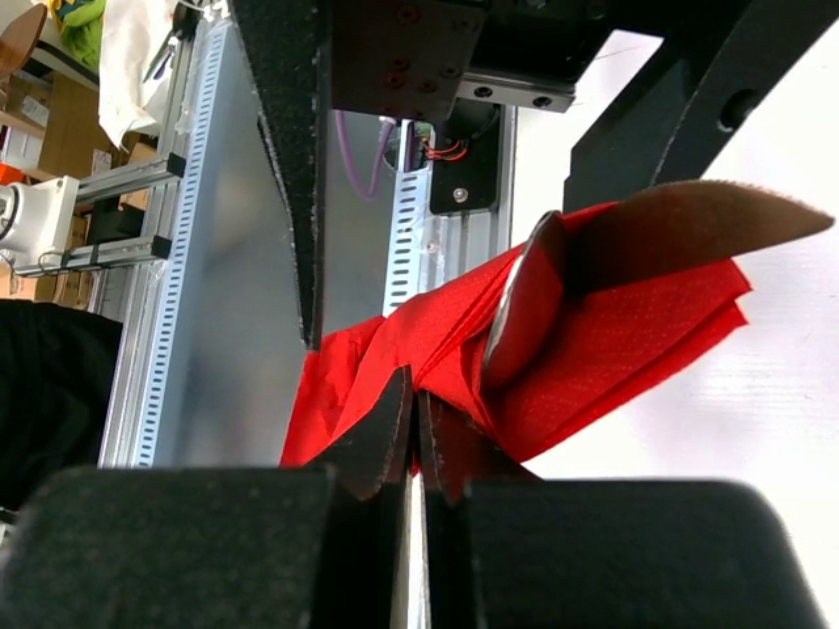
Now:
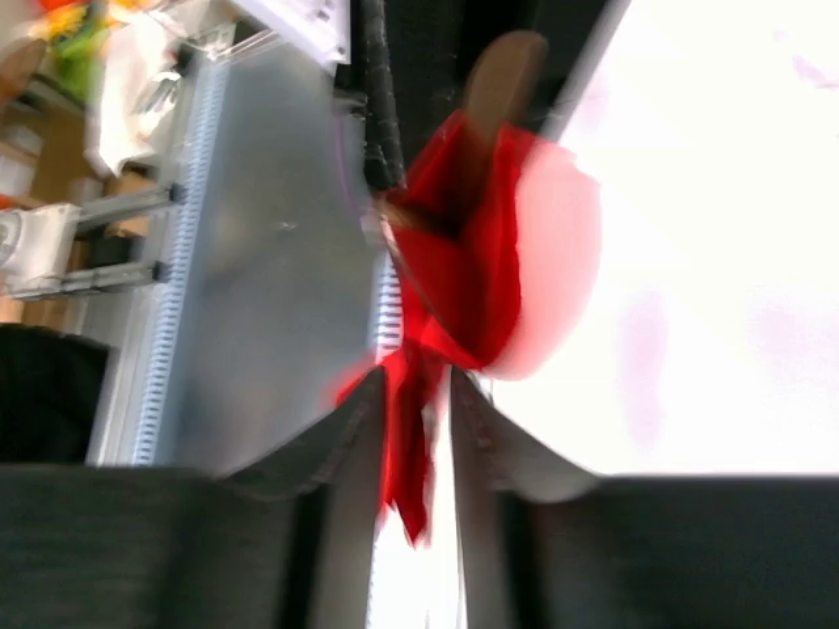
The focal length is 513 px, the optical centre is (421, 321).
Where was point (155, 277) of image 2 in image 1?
[154, 252]
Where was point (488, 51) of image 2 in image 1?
moved
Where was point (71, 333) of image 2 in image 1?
[83, 309]
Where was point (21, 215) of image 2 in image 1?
[19, 189]
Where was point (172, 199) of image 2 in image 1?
[170, 171]
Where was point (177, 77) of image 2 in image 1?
[175, 41]
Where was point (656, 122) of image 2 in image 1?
hidden
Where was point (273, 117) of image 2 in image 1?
hidden
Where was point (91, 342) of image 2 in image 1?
[100, 319]
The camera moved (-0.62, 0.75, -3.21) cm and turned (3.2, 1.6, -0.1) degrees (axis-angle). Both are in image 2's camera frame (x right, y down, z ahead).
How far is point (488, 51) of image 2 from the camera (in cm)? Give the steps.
Same point in image 1: it moved, so can't triangulate
Depth by eye ≈ 12.3 cm
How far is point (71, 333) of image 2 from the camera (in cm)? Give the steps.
Same point in image 1: (83, 309)
Lens distortion: small
With the camera's turn undone = (83, 309) rotated by (-3.2, -1.6, 0.1) degrees = (62, 337)
Shift in x = 62 - 71 = -9 px, too small to triangulate
Depth by eye ≈ 95.2 cm
